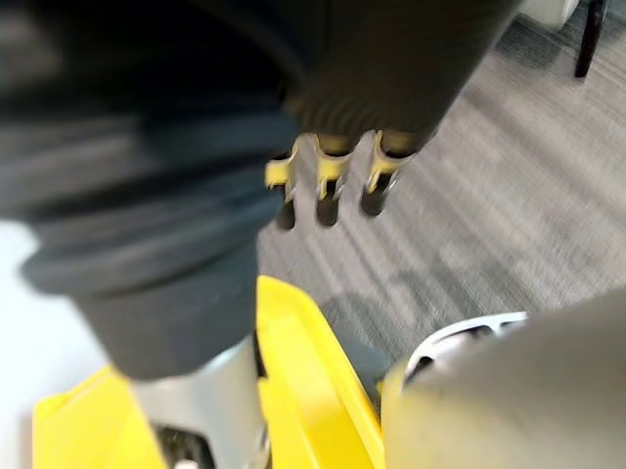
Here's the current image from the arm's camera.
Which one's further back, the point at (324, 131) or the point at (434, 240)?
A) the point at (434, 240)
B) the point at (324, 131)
A
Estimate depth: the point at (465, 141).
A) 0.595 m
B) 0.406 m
A
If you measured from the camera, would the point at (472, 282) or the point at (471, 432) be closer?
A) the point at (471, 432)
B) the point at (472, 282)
A
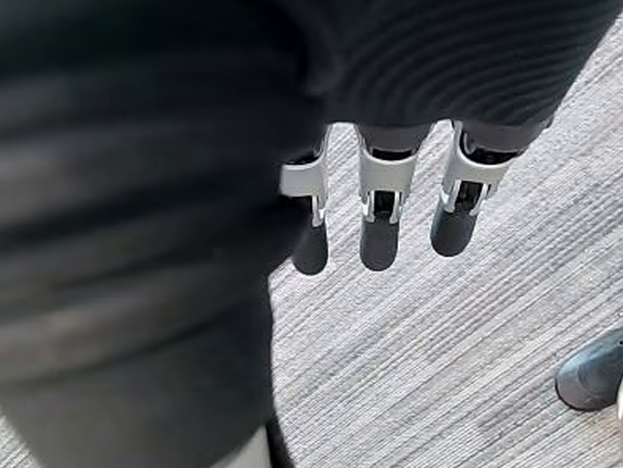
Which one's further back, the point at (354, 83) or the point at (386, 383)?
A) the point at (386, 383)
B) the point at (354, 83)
A
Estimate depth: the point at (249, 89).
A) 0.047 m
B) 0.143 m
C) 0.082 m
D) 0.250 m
A
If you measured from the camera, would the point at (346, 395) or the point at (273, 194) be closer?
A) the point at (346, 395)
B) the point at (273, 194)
B
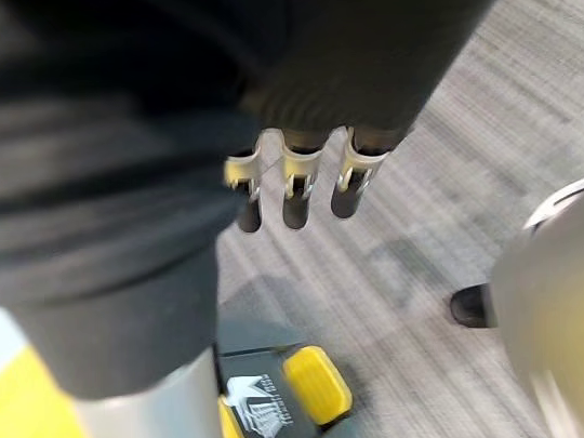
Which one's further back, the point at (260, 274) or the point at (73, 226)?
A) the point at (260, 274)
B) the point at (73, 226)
A
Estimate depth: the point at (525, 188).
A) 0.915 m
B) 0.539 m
B
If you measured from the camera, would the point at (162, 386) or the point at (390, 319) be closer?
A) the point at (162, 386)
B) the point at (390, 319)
A
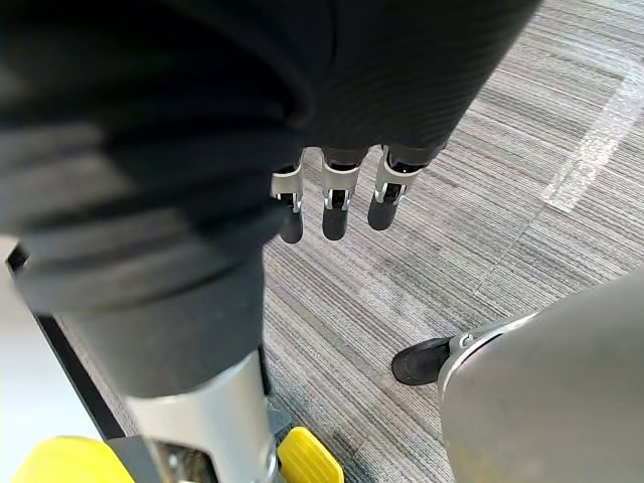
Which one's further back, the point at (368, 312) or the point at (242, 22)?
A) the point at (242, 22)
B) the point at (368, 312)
B
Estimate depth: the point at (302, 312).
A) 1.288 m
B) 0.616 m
B
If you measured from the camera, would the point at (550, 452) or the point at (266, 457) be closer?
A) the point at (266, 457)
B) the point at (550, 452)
A
